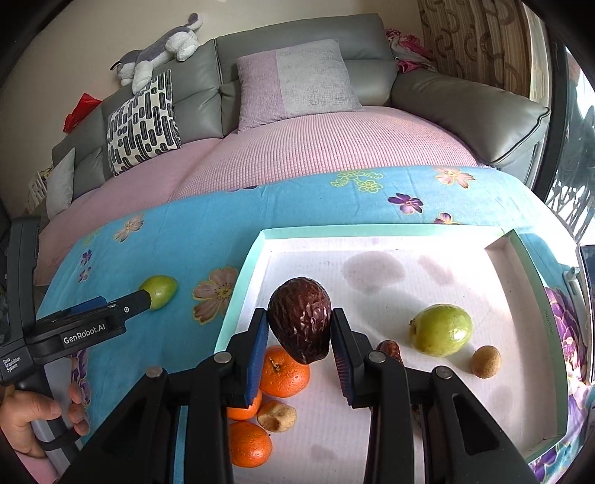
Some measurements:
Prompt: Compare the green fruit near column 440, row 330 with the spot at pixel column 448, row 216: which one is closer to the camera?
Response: green fruit near column 440, row 330

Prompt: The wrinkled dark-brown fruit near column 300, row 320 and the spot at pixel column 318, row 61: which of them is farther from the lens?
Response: spot at pixel column 318, row 61

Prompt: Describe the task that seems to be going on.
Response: picking up fruit with a gripper

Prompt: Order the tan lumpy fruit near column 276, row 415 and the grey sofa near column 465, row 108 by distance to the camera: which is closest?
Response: tan lumpy fruit

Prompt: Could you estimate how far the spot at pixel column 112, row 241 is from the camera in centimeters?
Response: 35.2

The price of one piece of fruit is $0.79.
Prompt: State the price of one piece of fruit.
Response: $0.79

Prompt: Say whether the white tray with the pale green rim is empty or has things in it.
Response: has things in it

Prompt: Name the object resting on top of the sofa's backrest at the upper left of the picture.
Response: a grey and white plush toy

